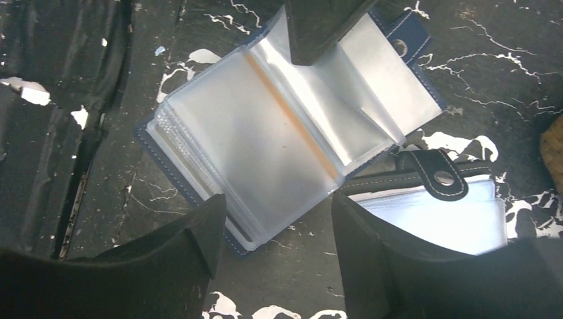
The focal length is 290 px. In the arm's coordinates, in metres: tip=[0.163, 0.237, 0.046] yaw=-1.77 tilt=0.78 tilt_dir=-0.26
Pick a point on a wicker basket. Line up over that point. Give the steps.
Wicker basket: at (548, 151)
Spot straight below the gripper: (277, 195)
Error right in the picture: about 0.166 m
Error up in the picture: about 0.022 m
Picture right, in the arm's axes = (cos(yaw), sin(yaw)) = (cos(-1.77), sin(-1.77)) = (-0.198, -0.980)
Picture up, in the arm's axes = (-sin(yaw), cos(yaw)) = (0.980, -0.198)
Move = error right * picture right + error up * picture up = 0.166 * (-0.198, -0.980) + 0.022 * (0.980, -0.198) = (-0.011, -0.167) m
New position = tip + move = (0.163, 0.237) + (-0.011, -0.167) = (0.152, 0.070) m
Length of the move = sqrt((-0.011)^2 + (-0.167)^2) = 0.167 m
Lined up before moving (within 0.02 m)? 0.167 >= 0.02, so no
